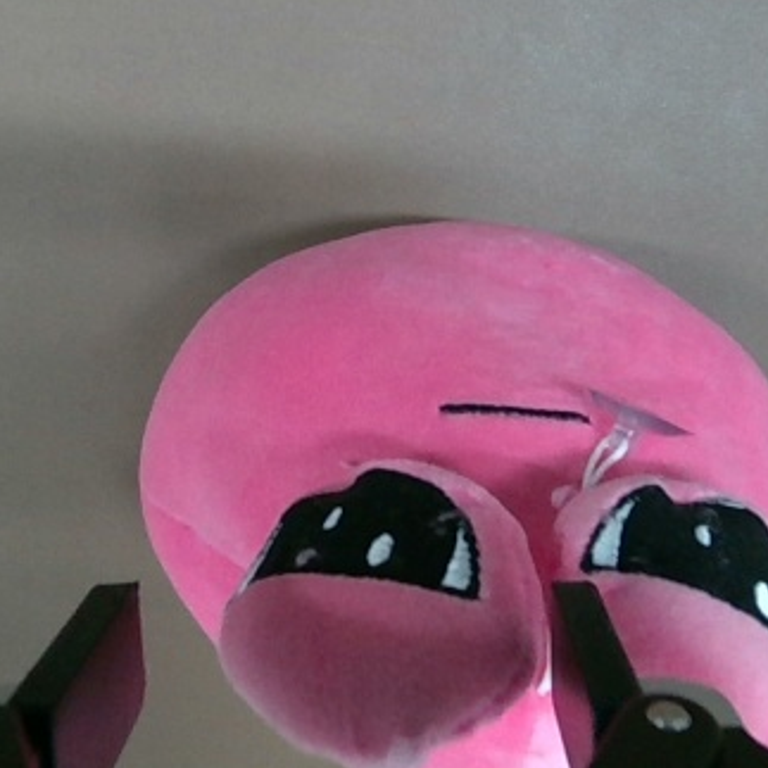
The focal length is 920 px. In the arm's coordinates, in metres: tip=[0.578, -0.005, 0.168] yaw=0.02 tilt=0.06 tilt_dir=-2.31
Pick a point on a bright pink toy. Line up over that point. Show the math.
Bright pink toy: pixel (429, 422)
Spot straight below the gripper: (344, 616)
Error right in the image ≈ 0.014 m
Error up in the image ≈ 0.021 m
Image right, in the arm's axes = (cos(yaw), sin(yaw)) = (cos(0.02), sin(0.02)) = (1.000, 0.020)
Image up, in the arm's axes = (-sin(yaw), cos(yaw)) = (-0.020, 1.000)
Move = error right × image right + error up × image up = 0.014 × (1.000, 0.020) + 0.021 × (-0.020, 1.000) = (0.014, 0.021) m
Target = tip + move = (0.578, -0.005) + (0.014, 0.021) = (0.592, 0.016) m
Length of the move = √(0.014² + 0.021²) = 0.025 m
Lined up to begin with (within 0.02 m)? 0.025 ≥ 0.02, so no
